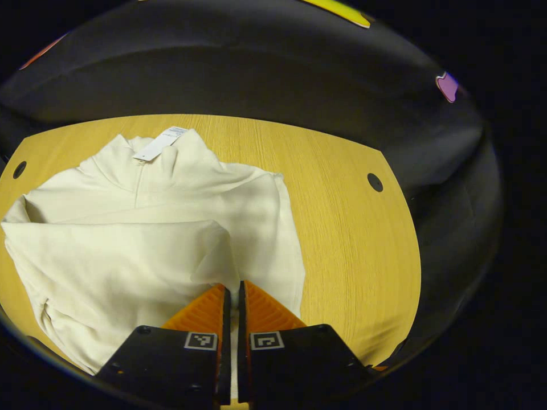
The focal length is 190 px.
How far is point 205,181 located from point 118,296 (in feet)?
0.577

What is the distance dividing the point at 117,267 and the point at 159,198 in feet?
0.328

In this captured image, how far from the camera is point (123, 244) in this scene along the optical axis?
128 mm

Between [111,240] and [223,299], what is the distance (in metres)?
0.134

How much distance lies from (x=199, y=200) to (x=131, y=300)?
14.4 centimetres

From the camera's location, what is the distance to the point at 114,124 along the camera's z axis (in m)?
0.205

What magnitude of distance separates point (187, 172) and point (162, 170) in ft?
0.110

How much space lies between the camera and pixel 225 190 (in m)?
0.208

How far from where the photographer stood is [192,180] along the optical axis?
7.84 inches

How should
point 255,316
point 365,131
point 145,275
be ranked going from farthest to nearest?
point 365,131
point 145,275
point 255,316

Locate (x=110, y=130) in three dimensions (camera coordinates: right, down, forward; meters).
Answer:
(-0.276, -0.157, 0.199)

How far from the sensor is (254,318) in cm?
8.7

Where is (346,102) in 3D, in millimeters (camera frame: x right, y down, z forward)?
(150, -217, 274)

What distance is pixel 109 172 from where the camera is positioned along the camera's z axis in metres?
0.162

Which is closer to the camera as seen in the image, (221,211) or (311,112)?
(221,211)

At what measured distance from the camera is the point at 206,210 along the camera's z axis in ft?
0.614

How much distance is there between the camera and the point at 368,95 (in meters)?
0.246

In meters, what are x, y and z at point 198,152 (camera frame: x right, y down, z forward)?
(-0.098, -0.081, 0.218)

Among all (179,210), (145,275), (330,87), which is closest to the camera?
(145,275)

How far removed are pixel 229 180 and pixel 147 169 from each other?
0.358 ft

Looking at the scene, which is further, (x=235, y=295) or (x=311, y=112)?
(x=311, y=112)

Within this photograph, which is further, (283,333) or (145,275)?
(145,275)

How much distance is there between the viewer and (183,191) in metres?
0.190
